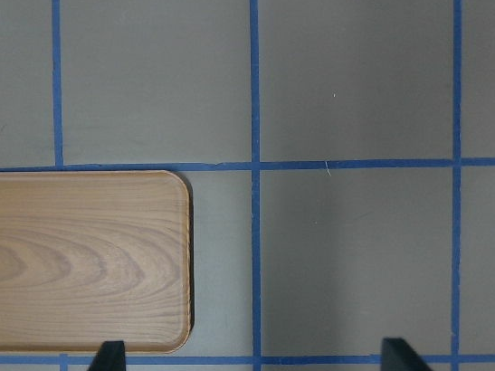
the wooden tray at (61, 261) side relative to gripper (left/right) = left
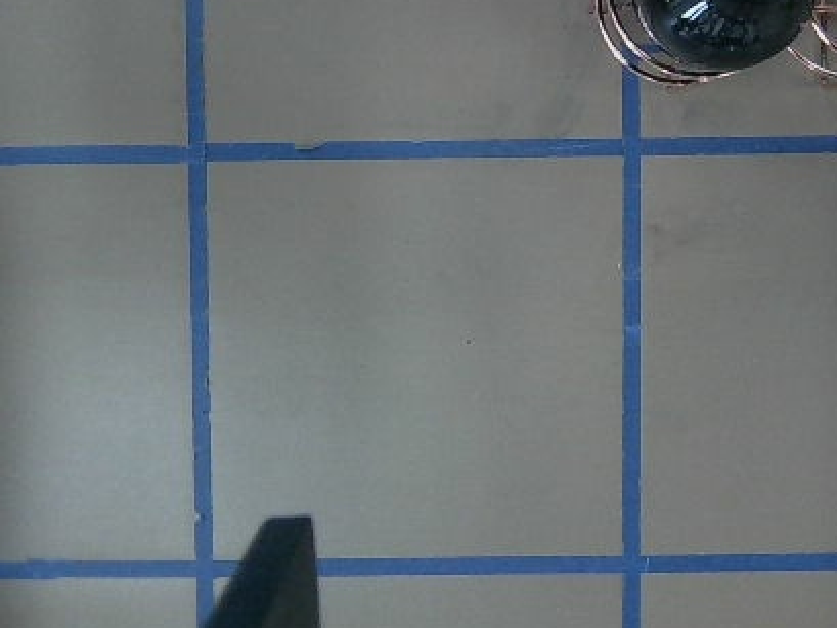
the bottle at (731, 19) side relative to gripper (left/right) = right
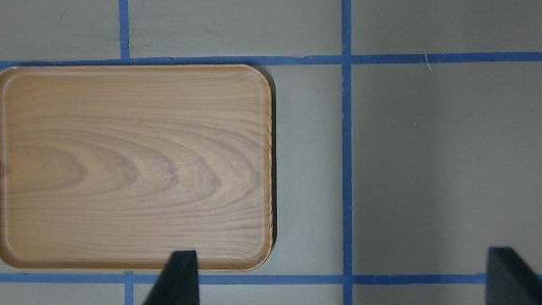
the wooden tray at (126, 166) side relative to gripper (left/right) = left
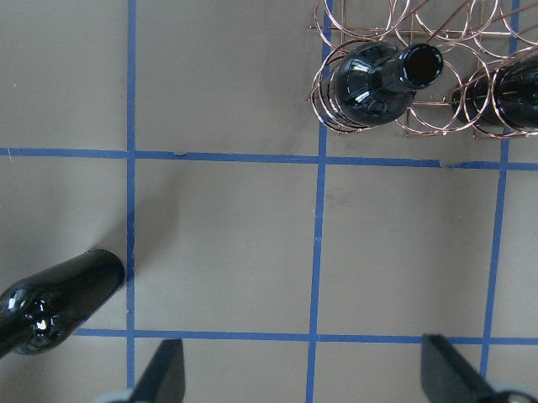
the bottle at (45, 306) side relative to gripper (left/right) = left
